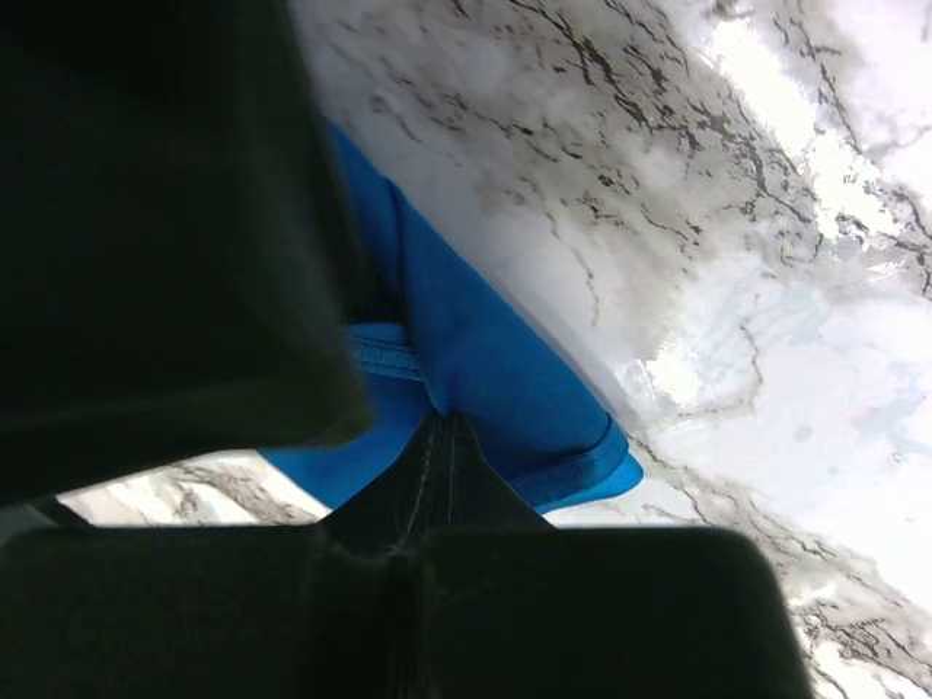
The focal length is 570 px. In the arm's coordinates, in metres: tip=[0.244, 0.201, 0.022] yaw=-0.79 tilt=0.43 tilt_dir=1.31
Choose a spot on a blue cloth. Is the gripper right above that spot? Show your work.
Blue cloth: pixel (463, 356)
Where the gripper would land: (457, 403)
Gap right in the picture ≈ 0.005 m
Gap up in the picture ≈ 0.023 m
Picture right, in the arm's axes = (cos(yaw), sin(yaw)) = (cos(-0.79), sin(-0.79)) = (0.704, -0.710)
Picture up, in the arm's axes = (-sin(yaw), cos(yaw)) = (0.710, 0.704)
Move = gap right × picture right + gap up × picture up = 0.005 × (0.704, -0.710) + 0.023 × (0.710, 0.704) = (0.020, 0.013) m
New position = tip + move = (0.244, 0.201) + (0.020, 0.013) = (0.264, 0.214) m
Distance to move = √(0.020² + 0.013²) = 0.024 m
Lined up (within 0.02 m)? 0.024 ≥ 0.02, so no
